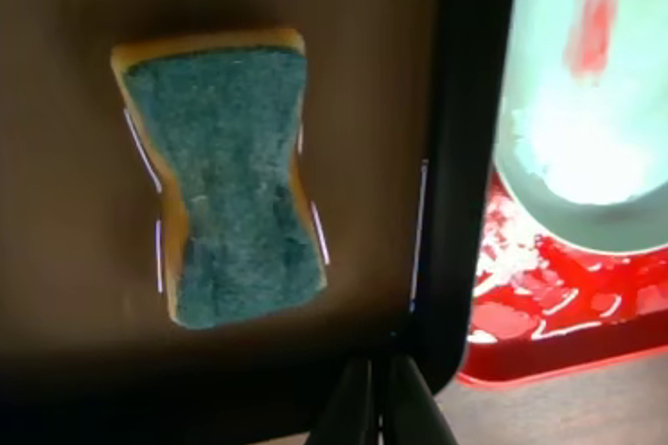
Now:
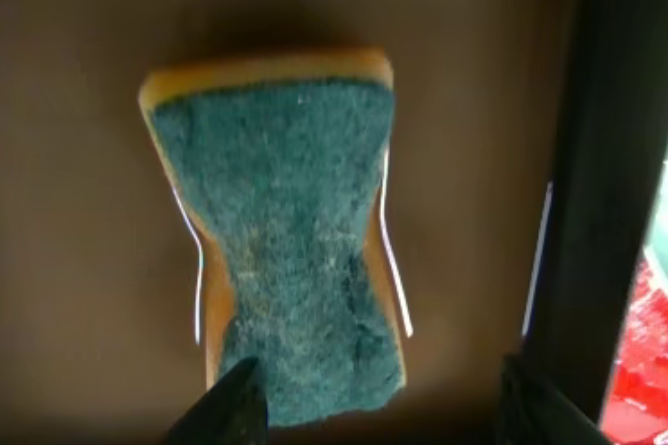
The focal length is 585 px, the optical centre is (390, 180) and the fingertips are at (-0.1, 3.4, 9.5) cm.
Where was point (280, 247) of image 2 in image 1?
[226, 173]
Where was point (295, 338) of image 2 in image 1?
[240, 245]
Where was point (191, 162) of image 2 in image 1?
[156, 110]
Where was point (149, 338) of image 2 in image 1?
[113, 269]
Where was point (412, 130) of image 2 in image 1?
[321, 95]
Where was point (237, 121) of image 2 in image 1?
[190, 78]
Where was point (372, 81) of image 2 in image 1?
[289, 48]
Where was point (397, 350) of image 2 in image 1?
[317, 257]
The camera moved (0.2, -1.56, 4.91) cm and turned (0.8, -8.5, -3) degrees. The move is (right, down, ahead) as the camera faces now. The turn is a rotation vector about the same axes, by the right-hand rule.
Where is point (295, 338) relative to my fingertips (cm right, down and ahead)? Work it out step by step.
Same point in image 1: (240, 245)
Lens distortion: small
Corrected for the turn = (240, 245) rotated by (-0.8, 8.5, 3) degrees = (326, 246)
Shift in y = 246 - 338 = -92 px
Pixels from centre = 246 - 180 = 66 px
Depth = (focal length * move down - pixels from centre * move ahead) / shift = (585 * (-1.56) - 66 * 4.91) / (-92) = (-912.6 - 324.06) / (-92) = -1236.66 / (-92) = 13.4 cm
Right of the camera = (x - centre x) * depth / focal length = (295 - 390) * 13.4 / 585 = -2.2 cm
Down from the camera = (y - centre y) * depth / focal length = (338 - 180) * 13.4 / 585 = 3.6 cm
Offset = (right, down, depth) - fingertips = (-2.2, 3.6, 13.4) - (-0.1, 3.4, 9.5) = (-2.1, 0.2, 3.9) cm
Would closing now pinch that exact spot? no
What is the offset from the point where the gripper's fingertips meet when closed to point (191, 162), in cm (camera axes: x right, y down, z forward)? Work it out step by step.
Same point in image 1: (156, 110)
Lens distortion: small
Corrected for the turn = (156, 110) rotated by (-0.8, 8.5, 3) degrees = (255, 112)
Shift in x = 255 - 191 = 64 px
Pixels from centre = 255 - 390 = -135 px
Depth = (focal length * move right - pixels from centre * move ahead) / shift = (585 * 0.2 - (-135) * 4.91) / 64 = (117 - (-662.85)) / 64 = 779.85 / 64 = 12.2 cm
Right of the camera = (x - centre x) * depth / focal length = (191 - 390) * 12.2 / 585 = -4.2 cm
Down from the camera = (y - centre y) * depth / focal length = (162 - 180) * 12.2 / 585 = -0.4 cm
Offset = (right, down, depth) - fingertips = (-4.2, -0.4, 12.2) - (-0.1, 3.4, 9.5) = (-4.1, -3.8, 2.7) cm
Would closing now pinch that exact spot? no
